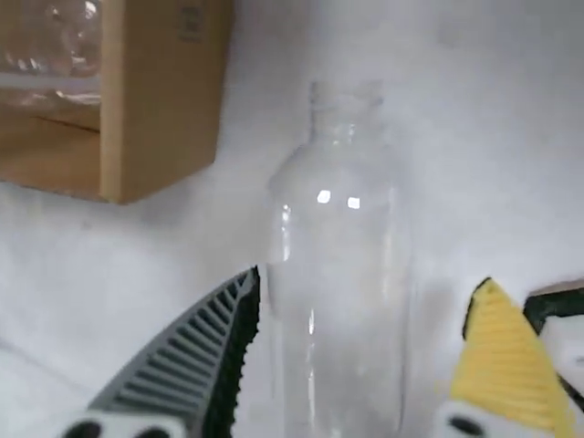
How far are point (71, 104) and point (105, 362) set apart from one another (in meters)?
0.103

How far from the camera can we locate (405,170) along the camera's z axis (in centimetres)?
12.2

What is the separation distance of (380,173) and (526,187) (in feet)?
0.137

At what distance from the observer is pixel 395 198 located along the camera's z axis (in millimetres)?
123

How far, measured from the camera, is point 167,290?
152 mm

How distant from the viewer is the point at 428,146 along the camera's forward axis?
119mm

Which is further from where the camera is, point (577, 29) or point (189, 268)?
point (189, 268)

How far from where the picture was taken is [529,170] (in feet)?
0.383

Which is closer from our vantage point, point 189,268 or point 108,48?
point 108,48

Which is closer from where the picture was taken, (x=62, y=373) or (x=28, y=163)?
(x=28, y=163)

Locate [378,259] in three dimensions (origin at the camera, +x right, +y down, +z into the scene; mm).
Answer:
(28, 13, 123)

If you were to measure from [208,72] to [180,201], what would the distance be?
0.153ft

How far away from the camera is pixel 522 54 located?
108 millimetres

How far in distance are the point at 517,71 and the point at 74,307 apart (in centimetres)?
17.0

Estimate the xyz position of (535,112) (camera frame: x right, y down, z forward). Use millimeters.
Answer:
(67, -28, 112)

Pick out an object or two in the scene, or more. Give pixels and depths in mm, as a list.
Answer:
- cardboard box [155,100]: 89 mm
- uncapped bottle [338,274]: 122 mm

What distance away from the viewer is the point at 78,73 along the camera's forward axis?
0.124 metres

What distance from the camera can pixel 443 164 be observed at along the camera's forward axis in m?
0.120
